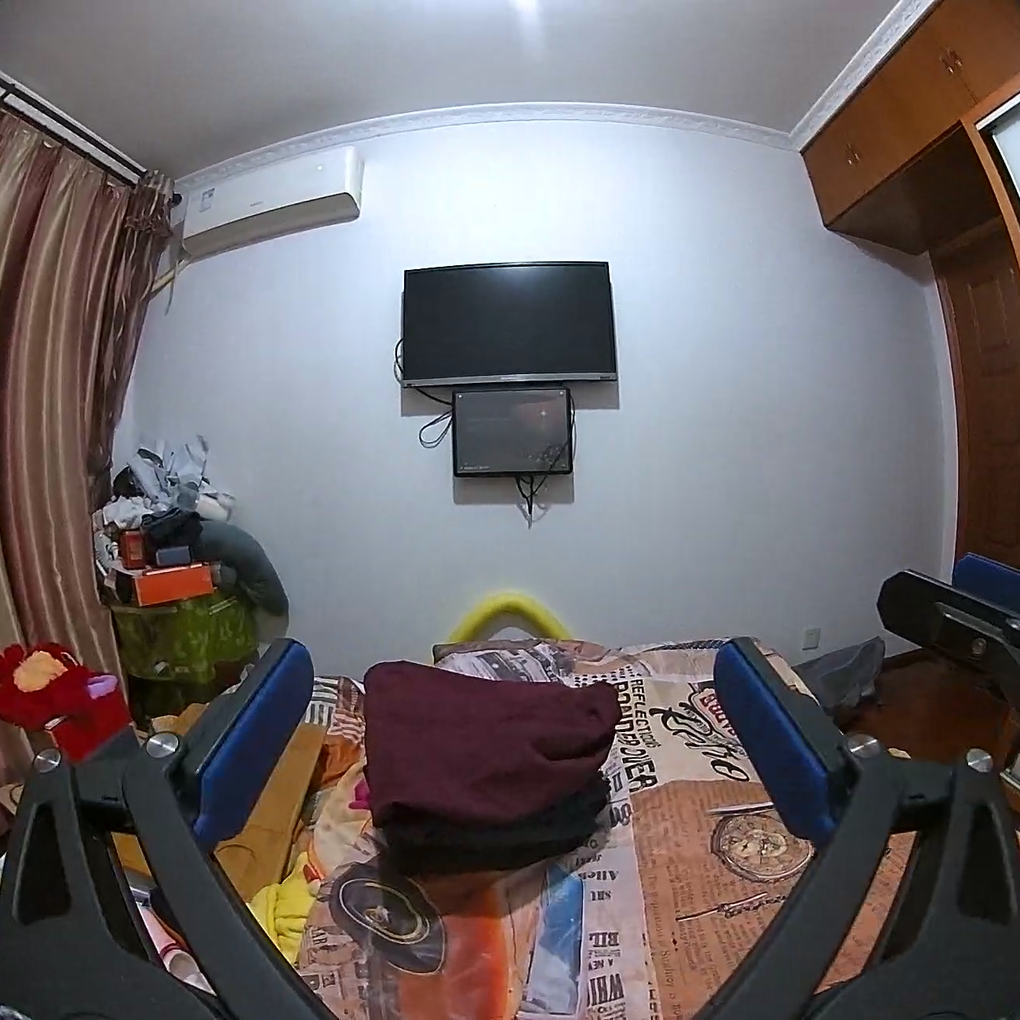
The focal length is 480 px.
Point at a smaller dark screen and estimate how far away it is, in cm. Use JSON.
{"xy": [513, 432], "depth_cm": 157.5}
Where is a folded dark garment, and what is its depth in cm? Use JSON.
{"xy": [497, 836], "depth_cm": 42.2}
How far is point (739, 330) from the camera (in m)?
1.599
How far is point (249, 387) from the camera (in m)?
1.655
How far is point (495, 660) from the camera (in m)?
0.911
